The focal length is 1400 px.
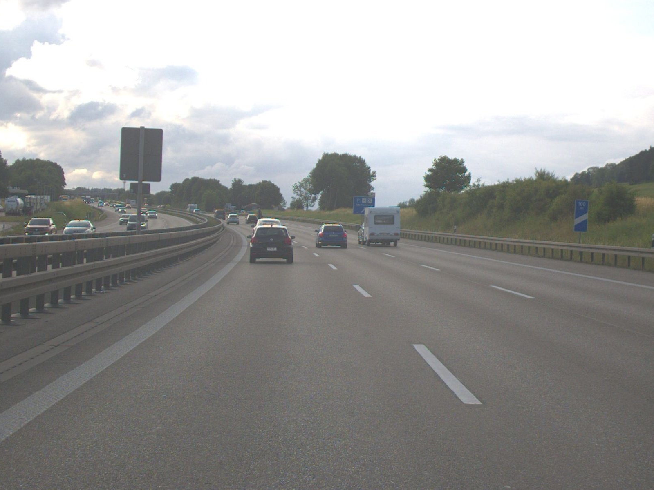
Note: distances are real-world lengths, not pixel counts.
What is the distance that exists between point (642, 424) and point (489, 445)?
190cm

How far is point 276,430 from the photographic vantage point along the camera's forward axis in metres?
10.2

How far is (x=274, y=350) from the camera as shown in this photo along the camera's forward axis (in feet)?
54.3

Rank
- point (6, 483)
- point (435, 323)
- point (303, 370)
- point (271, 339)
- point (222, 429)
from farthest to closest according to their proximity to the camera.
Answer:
1. point (435, 323)
2. point (271, 339)
3. point (303, 370)
4. point (222, 429)
5. point (6, 483)

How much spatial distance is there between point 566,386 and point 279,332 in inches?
261

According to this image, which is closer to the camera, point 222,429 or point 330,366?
point 222,429

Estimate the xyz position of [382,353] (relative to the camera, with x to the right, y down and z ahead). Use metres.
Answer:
(0.64, 1.26, 16.24)

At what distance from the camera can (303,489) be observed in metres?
7.96

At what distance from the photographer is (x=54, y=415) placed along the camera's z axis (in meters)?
10.8

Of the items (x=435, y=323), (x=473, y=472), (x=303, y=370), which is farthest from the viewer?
(x=435, y=323)

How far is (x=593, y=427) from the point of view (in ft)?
34.1

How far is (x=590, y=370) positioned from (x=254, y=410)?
4782mm

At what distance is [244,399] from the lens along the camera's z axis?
39.3ft

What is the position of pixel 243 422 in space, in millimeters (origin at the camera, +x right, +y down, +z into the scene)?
(-630, 1336, 10581)

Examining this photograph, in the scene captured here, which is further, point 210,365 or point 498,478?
point 210,365

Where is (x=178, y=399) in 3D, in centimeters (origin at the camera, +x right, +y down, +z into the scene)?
(-126, 131, 1187)

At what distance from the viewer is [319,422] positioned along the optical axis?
1061 cm

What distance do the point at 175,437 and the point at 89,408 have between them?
1.59 m

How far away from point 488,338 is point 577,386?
18.0ft

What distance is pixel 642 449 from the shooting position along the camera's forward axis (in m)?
9.54

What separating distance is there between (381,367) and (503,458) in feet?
18.6

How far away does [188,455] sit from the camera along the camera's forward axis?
9107 millimetres

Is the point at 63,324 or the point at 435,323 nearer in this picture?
the point at 63,324
